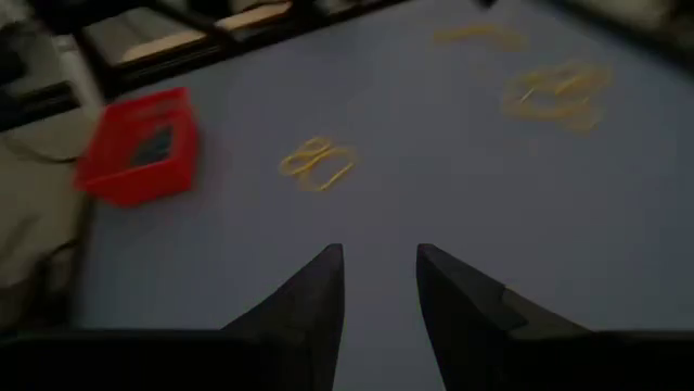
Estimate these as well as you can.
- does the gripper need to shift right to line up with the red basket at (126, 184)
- No.
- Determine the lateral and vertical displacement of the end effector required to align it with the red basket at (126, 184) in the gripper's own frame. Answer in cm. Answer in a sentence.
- Aligning the claw with the red basket at (126, 184) in the gripper frame takes 25.3 cm to the left and 6.3 cm down.
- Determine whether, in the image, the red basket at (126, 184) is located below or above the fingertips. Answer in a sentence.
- The red basket at (126, 184) appears above the fingertips in the image.
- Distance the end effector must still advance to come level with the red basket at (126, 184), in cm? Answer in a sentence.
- The forward distance from the fingertips along the gripper's pointing direction to the red basket at (126, 184) is 26.4 cm.
